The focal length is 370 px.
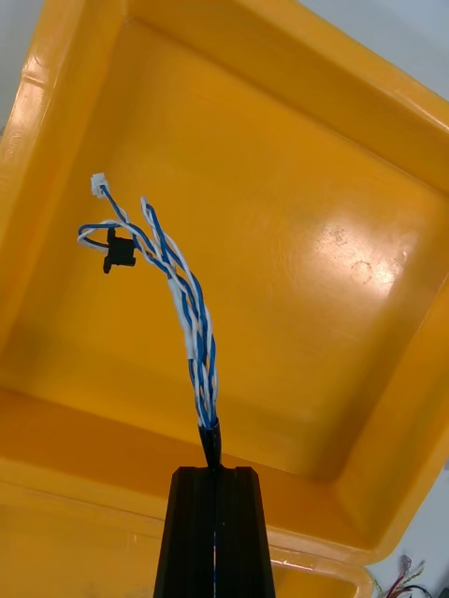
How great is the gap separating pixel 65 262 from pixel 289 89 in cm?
18.9

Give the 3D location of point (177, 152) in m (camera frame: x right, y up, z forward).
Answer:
(-0.027, 0.100, 0.251)

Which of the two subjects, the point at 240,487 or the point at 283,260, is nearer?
the point at 240,487

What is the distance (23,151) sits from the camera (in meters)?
0.178

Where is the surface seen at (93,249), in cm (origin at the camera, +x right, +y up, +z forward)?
(-8.5, 3.4, 25.3)

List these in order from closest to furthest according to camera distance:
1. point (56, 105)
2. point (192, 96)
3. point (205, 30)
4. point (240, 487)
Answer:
point (240, 487) → point (56, 105) → point (205, 30) → point (192, 96)

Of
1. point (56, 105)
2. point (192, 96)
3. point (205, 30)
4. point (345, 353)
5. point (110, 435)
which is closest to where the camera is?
point (56, 105)

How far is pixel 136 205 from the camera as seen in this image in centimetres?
25.5

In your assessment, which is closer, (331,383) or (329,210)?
(329,210)

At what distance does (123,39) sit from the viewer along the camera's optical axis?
9.03 inches

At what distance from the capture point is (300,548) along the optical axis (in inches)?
10.37

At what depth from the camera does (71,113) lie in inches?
8.24

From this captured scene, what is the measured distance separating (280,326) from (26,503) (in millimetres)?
206

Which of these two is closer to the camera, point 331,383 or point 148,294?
point 148,294

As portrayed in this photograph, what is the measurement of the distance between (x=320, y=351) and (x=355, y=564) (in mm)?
165

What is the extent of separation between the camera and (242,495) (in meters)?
0.095

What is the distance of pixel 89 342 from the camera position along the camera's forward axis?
0.270m

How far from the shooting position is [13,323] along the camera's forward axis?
0.847ft

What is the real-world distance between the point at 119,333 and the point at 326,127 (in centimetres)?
21.1

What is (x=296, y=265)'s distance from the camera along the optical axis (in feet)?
0.927

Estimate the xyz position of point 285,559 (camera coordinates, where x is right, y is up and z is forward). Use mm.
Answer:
(50, -188, 263)

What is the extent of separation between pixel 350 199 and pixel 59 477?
274 mm

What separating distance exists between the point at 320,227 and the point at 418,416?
0.544 ft
